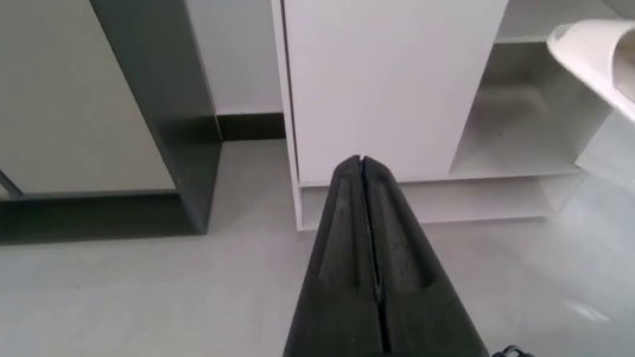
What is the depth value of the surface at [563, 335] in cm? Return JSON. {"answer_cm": 60.9}
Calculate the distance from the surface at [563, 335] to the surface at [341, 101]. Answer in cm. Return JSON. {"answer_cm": 52.6}
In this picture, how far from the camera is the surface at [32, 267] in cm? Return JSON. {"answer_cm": 70.2}
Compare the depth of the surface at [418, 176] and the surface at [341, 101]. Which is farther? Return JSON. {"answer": "surface at [418, 176]"}
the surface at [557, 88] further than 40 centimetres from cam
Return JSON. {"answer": true}
